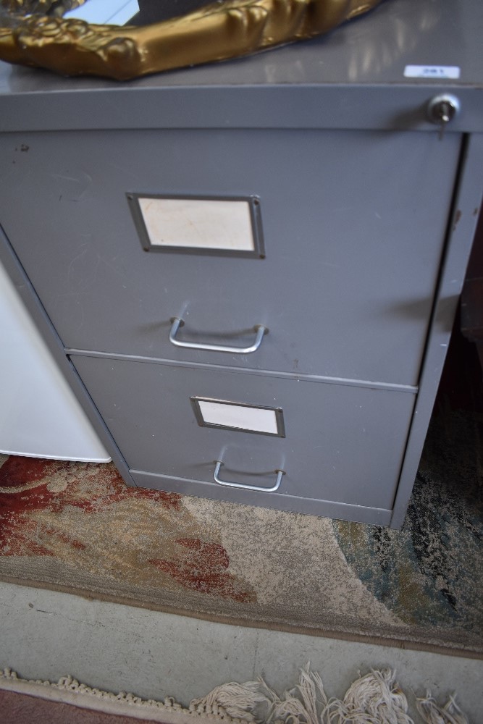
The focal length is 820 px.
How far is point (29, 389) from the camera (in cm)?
98.5
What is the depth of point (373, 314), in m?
0.768
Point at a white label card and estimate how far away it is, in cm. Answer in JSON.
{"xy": [198, 223], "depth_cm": 73.6}
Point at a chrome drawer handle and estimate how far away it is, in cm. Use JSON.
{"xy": [215, 347], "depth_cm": 83.2}
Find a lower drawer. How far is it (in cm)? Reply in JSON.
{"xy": [251, 434], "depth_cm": 95.0}
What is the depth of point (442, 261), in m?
0.712
